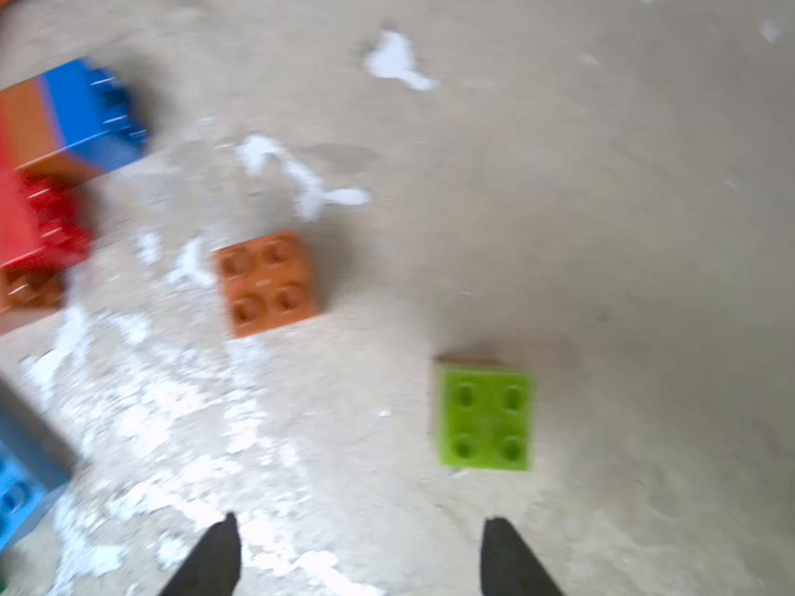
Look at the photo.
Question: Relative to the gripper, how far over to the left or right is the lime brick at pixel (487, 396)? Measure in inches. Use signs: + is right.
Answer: +1.8

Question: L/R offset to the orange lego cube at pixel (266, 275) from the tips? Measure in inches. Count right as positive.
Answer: -1.3

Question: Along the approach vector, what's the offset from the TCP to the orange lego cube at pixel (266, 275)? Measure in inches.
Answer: 3.6

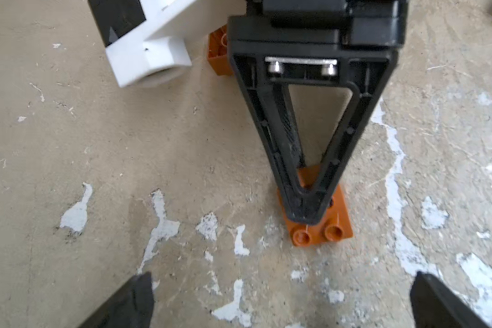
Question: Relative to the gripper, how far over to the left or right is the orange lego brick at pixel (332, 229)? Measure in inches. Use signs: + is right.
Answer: +0.9

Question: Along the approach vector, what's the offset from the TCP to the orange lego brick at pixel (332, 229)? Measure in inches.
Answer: 2.1

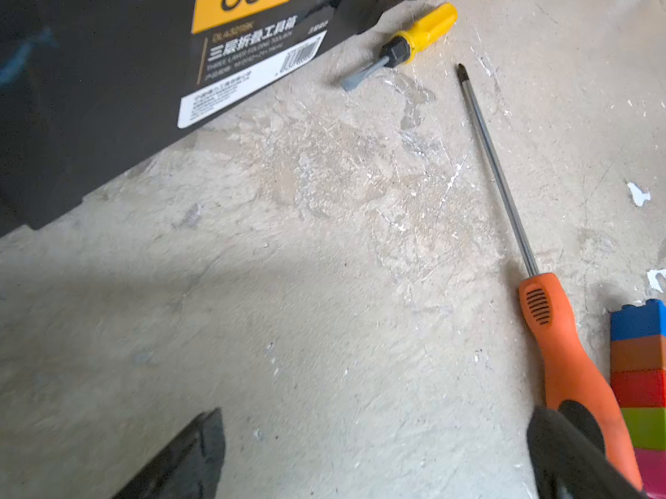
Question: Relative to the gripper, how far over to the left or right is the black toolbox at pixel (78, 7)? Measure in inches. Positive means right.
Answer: -2.2

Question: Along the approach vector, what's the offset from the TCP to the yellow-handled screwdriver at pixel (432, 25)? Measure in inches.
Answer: 8.6

